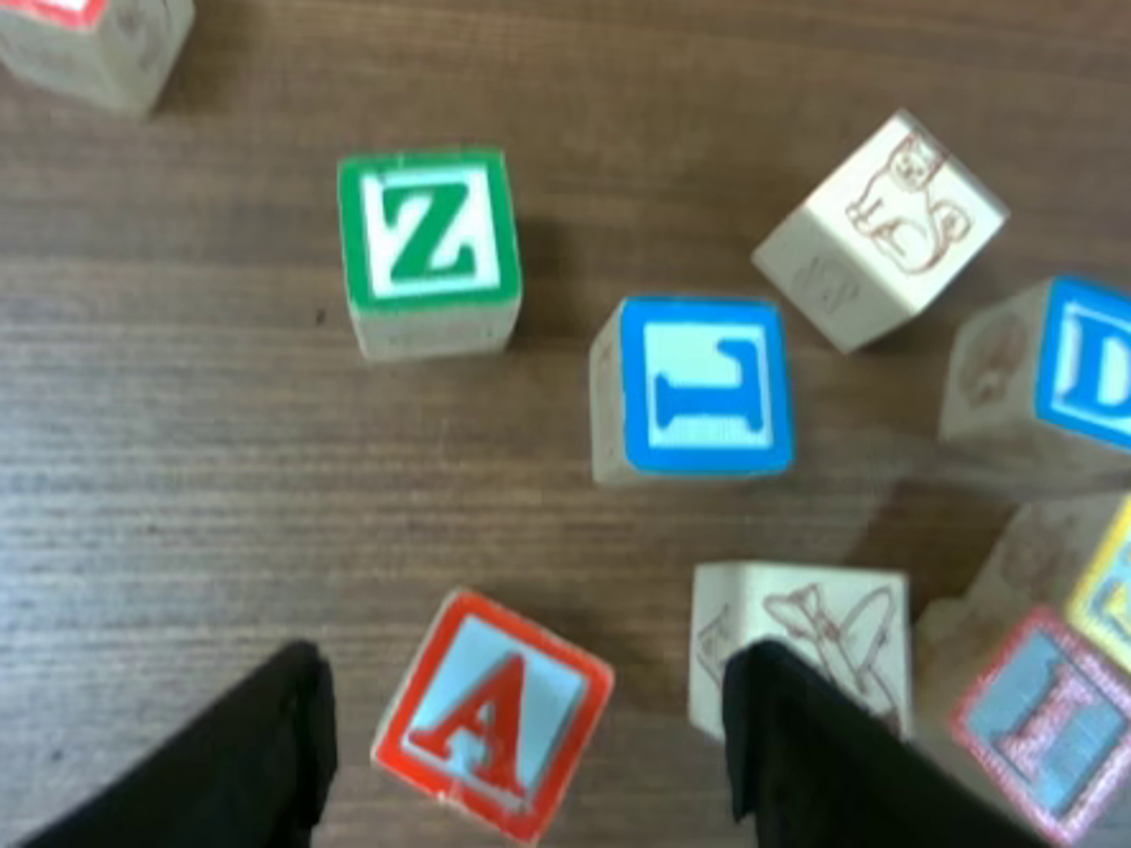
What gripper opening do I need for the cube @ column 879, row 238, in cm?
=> about 4.2cm
